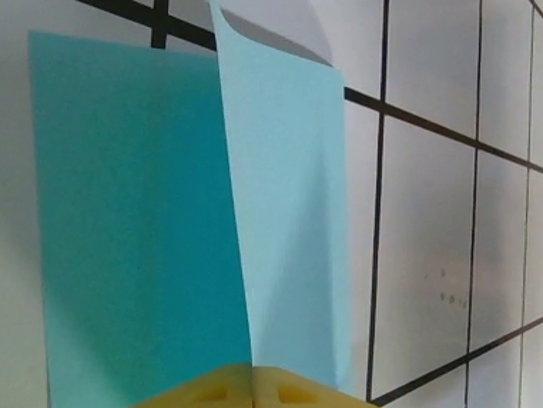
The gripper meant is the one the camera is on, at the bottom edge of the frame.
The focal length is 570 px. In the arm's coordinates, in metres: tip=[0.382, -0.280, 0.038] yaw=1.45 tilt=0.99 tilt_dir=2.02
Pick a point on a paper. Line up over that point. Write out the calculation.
Paper: pixel (143, 231)
Spot straight below the gripper: (137, 365)
Offset right in the picture ≈ 0.001 m
Offset up in the picture ≈ 0.025 m
Picture right, in the arm's axes = (cos(yaw), sin(yaw)) = (cos(1.45), sin(1.45)) = (0.121, 0.993)
Picture up, in the arm's axes = (-sin(yaw), cos(yaw)) = (-0.993, 0.121)
Move = offset right × picture right + offset up × picture up = 0.001 × (0.121, 0.993) + 0.025 × (-0.993, 0.121) = (-0.025, 0.004) m
Goal = tip + move = (0.382, -0.280) + (-0.025, 0.004) = (0.357, -0.276) m
Length of the move = √((-0.025)² + 0.004²) = 0.025 m
Lined up before the move (within 0.02 m)? 0.025 ≥ 0.02, so no
